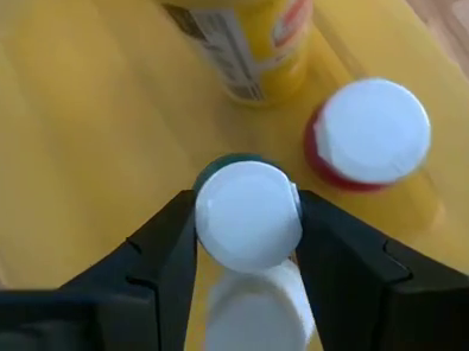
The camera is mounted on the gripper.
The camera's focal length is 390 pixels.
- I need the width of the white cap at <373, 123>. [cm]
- Somewhere near 2.8 centimeters.
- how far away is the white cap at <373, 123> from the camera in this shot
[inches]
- It's about 3.9 inches away.
